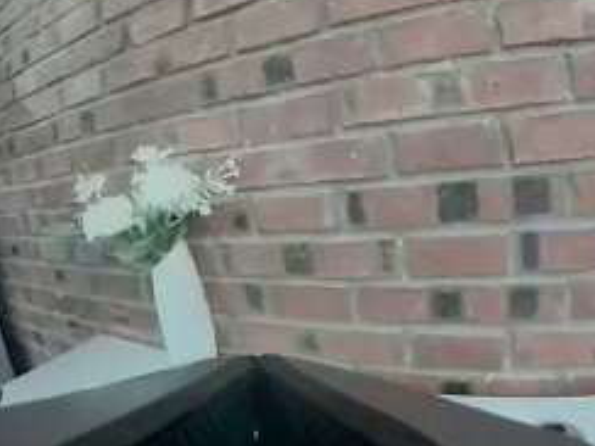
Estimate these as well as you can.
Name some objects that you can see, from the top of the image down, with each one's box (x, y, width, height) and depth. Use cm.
- white flower bouquet: [76, 146, 163, 122]; 40.7 cm
- white vase: [151, 239, 66, 127]; 47.9 cm

